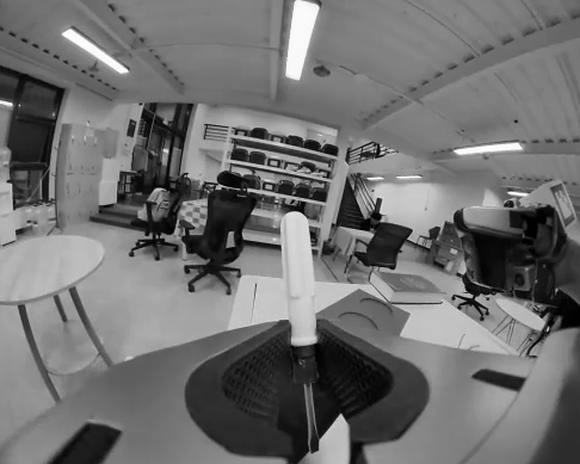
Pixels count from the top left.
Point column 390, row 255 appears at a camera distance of 2.10 meters.
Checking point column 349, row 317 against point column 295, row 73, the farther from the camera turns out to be point column 295, row 73.
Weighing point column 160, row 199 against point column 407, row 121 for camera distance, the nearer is point column 160, row 199.
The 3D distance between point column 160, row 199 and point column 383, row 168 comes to 5.80 meters.
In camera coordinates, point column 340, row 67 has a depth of 1.68 meters.
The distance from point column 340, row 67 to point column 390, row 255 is 2.47 meters.
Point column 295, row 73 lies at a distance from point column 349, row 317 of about 2.55 meters.
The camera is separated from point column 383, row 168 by 5.13 meters.
